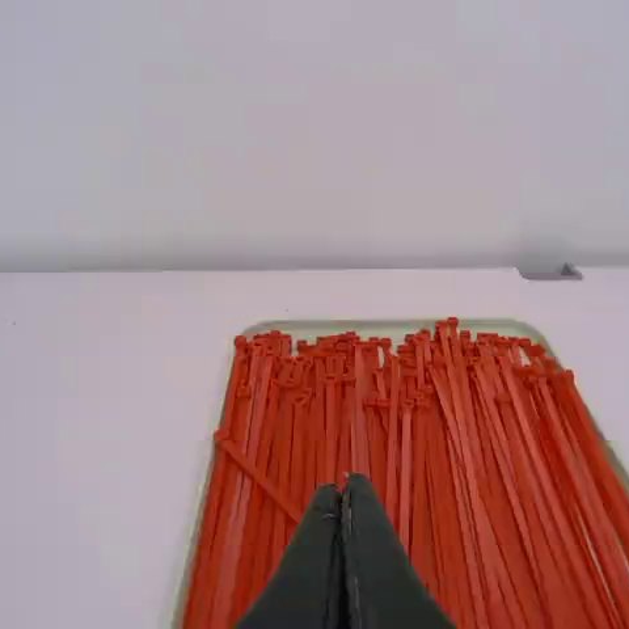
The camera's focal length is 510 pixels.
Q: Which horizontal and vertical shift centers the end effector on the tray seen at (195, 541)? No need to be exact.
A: 8 cm left; 16 cm down
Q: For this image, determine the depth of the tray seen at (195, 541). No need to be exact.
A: approx. 28 cm
